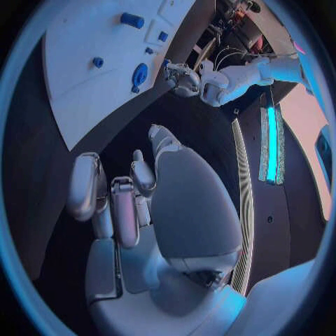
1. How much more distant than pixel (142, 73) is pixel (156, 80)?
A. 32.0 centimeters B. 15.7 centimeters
B. 15.7 centimeters
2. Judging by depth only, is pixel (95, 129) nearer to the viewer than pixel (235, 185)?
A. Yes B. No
A. Yes
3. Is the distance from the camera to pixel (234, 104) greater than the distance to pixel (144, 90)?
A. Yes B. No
A. Yes
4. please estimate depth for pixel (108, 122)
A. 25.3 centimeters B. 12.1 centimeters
A. 25.3 centimeters
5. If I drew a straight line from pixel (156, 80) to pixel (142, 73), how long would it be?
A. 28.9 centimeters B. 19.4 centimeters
B. 19.4 centimeters
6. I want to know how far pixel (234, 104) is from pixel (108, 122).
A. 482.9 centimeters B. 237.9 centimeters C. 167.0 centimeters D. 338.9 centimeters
D. 338.9 centimeters
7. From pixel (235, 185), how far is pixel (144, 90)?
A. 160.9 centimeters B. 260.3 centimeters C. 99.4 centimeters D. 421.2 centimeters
A. 160.9 centimeters
